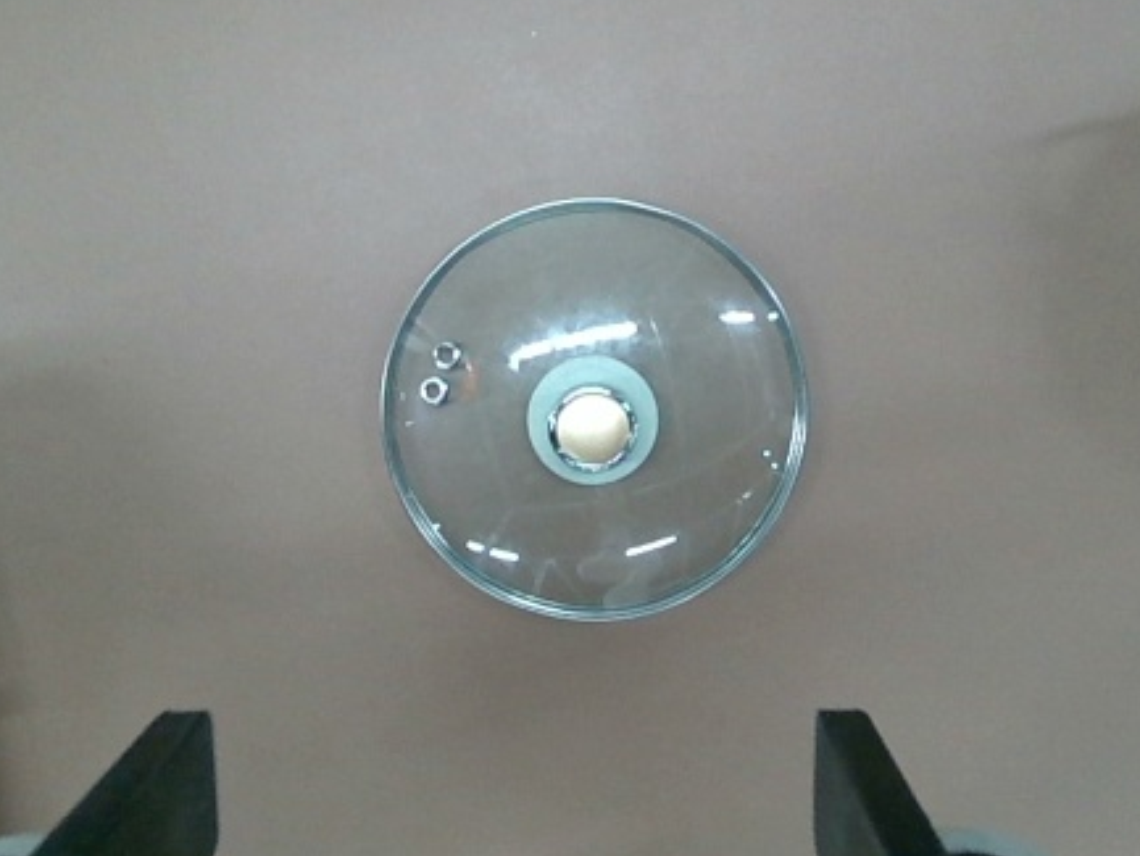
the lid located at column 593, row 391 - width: 23.8 cm.
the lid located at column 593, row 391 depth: 55.2 cm.
